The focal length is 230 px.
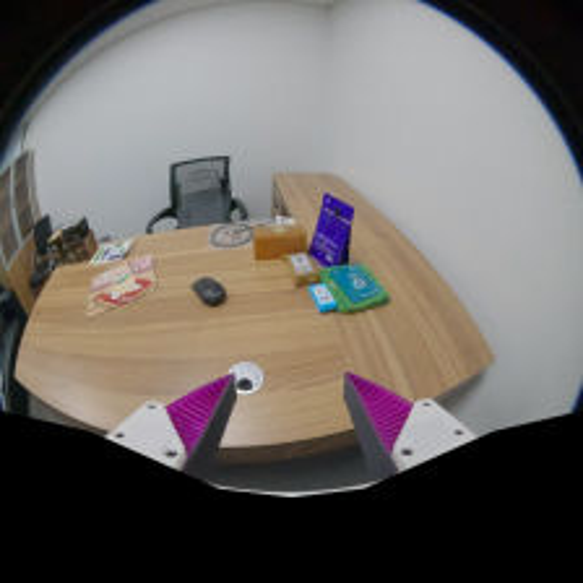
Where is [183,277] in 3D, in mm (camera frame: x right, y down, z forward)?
(-305, -37, 590)

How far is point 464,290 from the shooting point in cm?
59.8

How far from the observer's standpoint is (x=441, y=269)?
708mm

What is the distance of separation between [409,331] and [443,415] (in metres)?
0.477

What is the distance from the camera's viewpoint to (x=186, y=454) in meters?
0.064

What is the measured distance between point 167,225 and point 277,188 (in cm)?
120.4

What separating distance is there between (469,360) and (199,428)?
630 millimetres

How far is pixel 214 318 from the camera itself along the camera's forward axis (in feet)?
1.630

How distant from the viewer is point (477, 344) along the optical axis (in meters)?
0.472

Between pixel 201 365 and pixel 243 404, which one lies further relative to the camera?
pixel 201 365

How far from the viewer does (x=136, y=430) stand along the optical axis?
0.067 metres

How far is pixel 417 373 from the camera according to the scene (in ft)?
1.375

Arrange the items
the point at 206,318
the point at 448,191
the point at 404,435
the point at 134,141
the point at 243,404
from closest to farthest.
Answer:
the point at 404,435 < the point at 243,404 < the point at 206,318 < the point at 448,191 < the point at 134,141

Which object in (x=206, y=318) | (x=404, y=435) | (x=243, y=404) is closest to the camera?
(x=404, y=435)

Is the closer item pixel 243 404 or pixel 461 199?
pixel 243 404

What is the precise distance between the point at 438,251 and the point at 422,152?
402mm

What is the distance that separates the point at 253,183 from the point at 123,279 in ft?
4.859

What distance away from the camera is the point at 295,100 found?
50.94 inches

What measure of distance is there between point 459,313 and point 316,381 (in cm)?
50.1

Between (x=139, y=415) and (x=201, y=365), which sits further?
(x=201, y=365)

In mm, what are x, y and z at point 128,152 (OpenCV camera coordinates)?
(-1353, -1146, 1220)

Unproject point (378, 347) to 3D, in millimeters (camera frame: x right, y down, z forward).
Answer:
(191, 126, 467)

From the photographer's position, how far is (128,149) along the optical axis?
3.947 ft
